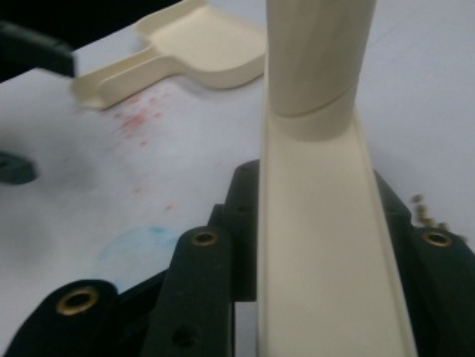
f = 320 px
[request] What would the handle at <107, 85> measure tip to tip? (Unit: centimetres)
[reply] 8.7 cm
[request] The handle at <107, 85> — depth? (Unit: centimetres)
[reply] 26.4 cm
